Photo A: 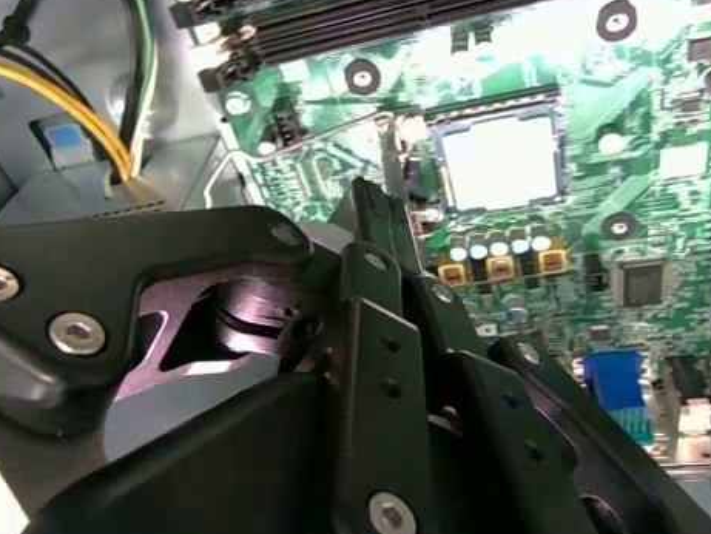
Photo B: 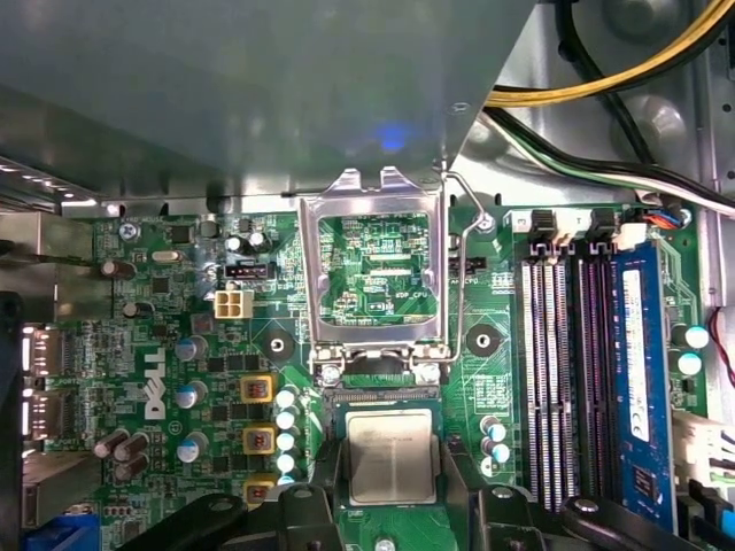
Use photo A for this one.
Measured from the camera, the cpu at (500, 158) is 0.20 m away.
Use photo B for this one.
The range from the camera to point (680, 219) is 0.16 m.
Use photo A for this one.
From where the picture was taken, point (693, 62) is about 0.18 m away.
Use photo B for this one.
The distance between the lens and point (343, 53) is 0.08 m.
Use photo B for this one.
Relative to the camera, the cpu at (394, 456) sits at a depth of 0.16 m.
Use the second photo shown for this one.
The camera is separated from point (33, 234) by 0.14 m.
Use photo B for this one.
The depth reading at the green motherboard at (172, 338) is 0.17 m.
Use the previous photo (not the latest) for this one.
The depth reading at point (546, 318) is 0.26 m.
